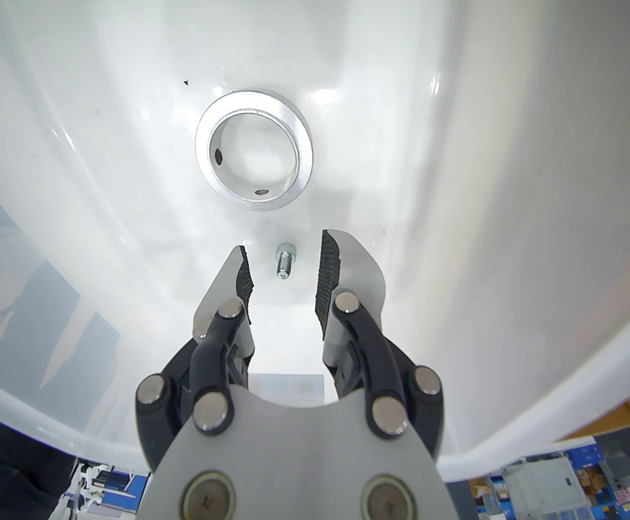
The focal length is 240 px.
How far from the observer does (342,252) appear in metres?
0.103

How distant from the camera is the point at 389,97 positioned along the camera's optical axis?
0.093 m

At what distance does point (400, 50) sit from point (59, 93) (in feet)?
0.474

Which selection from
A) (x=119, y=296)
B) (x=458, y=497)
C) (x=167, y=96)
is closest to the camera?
(x=167, y=96)

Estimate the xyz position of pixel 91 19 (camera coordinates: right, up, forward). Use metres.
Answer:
(-0.079, 0.089, 0.080)

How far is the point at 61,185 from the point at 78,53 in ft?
0.236

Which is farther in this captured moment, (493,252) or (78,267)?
(78,267)

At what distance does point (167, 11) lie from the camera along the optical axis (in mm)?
79

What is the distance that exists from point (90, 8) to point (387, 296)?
0.206m

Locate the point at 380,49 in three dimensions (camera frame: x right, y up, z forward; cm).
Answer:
(3.0, 7.5, 8.3)

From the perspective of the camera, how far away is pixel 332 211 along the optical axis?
0.128m

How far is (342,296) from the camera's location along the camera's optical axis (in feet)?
0.288

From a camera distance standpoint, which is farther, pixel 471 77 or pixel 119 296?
pixel 119 296

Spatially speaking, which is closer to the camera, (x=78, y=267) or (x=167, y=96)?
(x=167, y=96)

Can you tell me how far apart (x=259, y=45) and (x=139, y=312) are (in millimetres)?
206

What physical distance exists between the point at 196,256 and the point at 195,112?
3.36 inches

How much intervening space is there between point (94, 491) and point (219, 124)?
5.675 metres

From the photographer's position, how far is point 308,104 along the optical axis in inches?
3.81

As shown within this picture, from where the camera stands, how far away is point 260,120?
0.333ft

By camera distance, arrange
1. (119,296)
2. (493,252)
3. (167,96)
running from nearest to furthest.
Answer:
(167,96), (493,252), (119,296)

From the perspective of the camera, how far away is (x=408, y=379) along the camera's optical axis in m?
0.069

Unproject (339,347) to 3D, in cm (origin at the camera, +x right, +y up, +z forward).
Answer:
(1.3, -3.3, 8.2)

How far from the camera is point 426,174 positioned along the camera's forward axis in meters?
0.112
